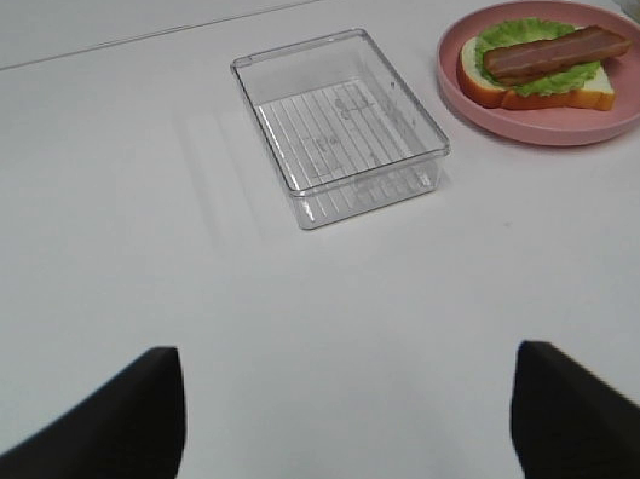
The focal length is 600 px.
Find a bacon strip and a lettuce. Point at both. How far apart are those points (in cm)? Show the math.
Bacon strip: pixel (524, 62), depth ~ 54.9 cm
Lettuce: pixel (524, 30), depth ~ 59.6 cm
Offset in the image plane ~ 4.6 cm
Depth offset = 59.6 - 54.9 = 4.7 cm
Total distance = sqrt(offset in the image plane**2 + depth offset**2) = sqrt(4.6**2 + 4.7**2) = 6.6 cm
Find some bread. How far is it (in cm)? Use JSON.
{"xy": [597, 94], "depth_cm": 54.0}
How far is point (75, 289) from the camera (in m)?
0.45
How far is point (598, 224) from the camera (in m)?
0.47
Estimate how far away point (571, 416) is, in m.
0.10
